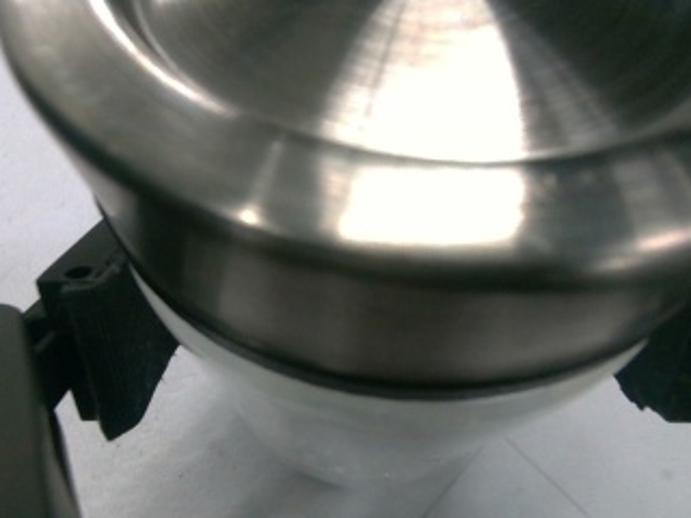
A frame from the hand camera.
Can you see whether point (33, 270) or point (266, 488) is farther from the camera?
Point (33, 270).

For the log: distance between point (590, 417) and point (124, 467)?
About 5.2 in.

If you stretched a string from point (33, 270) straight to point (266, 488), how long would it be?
About 4.2 in.

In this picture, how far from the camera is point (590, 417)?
About 5.4 in.

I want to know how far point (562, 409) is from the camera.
About 5.4 in.

